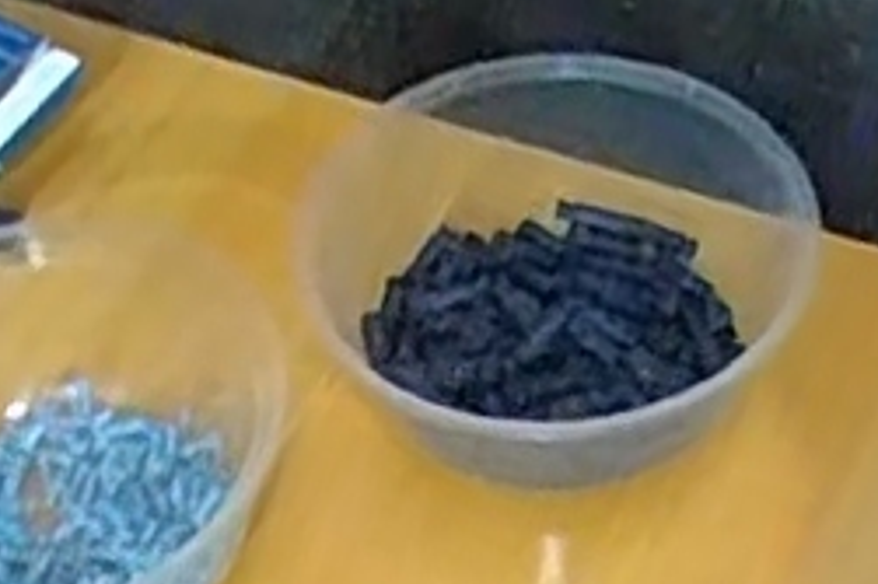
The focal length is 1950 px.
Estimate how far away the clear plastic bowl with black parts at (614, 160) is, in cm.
56.3
